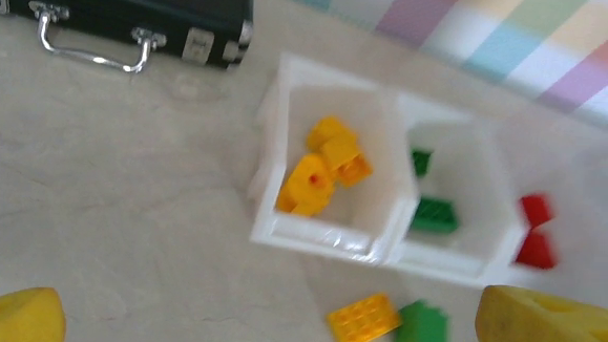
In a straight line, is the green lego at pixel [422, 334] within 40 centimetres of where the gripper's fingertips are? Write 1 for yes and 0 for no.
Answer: 1
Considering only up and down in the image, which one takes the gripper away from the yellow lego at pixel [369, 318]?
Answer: Up
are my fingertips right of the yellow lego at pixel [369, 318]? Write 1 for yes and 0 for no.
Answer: 0
